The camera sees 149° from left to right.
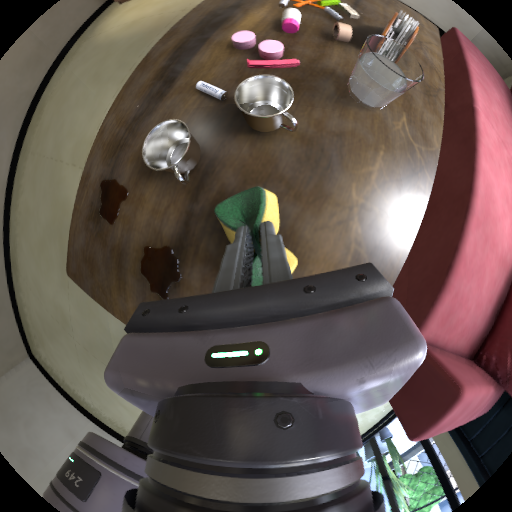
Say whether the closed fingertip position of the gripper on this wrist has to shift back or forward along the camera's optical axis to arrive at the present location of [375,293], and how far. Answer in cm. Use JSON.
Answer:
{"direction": "back", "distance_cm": 12.8}

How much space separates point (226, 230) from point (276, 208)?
5.7 cm

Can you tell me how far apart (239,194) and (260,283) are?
0.091 metres

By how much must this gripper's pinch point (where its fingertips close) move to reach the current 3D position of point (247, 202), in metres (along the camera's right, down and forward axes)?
(-0.009, -0.032, -0.001)

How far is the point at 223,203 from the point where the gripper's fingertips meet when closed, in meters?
0.047

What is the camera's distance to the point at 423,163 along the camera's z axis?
0.194 m

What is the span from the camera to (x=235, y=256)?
12.7cm

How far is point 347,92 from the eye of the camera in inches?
7.31

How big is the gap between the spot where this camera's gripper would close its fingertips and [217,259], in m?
0.082

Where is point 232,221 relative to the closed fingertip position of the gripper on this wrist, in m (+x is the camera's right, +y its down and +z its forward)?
(-0.024, -0.014, 0.001)

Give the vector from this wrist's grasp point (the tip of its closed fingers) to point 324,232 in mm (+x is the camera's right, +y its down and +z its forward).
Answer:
(84, -9, 44)

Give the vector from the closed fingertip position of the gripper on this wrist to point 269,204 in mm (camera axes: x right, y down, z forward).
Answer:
(12, -30, -2)

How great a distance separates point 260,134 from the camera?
0.210 meters

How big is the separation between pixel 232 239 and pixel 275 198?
0.062 m

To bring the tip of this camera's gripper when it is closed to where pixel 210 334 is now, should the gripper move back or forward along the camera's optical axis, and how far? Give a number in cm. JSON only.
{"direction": "back", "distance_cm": 12.6}

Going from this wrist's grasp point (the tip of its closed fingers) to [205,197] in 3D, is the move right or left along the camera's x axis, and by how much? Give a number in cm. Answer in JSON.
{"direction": "left", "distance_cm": 6.4}

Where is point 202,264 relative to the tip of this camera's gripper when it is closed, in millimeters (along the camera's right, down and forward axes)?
(-71, 31, 63)

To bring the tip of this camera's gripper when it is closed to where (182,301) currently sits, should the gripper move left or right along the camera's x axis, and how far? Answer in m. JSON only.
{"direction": "left", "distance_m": 0.033}

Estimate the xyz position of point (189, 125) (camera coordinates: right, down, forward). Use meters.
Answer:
(-0.090, -0.177, 0.212)

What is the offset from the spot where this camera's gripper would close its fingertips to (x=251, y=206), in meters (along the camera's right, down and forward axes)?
(-0.005, -0.027, -0.004)
